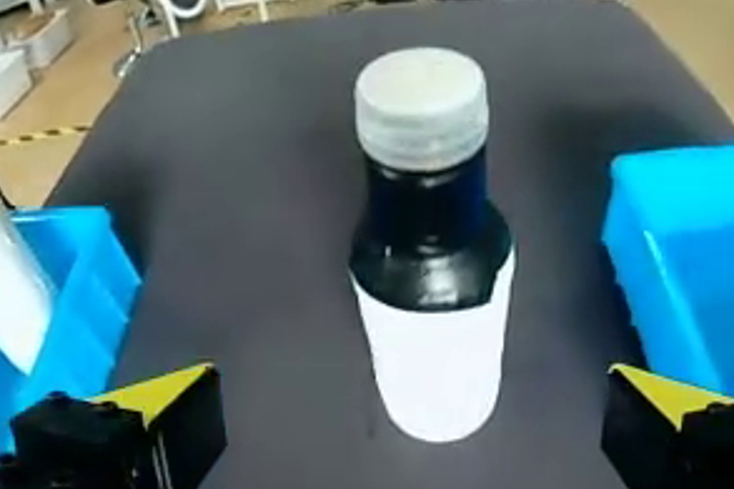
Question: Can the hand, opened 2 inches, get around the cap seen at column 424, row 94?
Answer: Yes

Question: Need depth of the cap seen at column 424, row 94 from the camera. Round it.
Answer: 6 inches

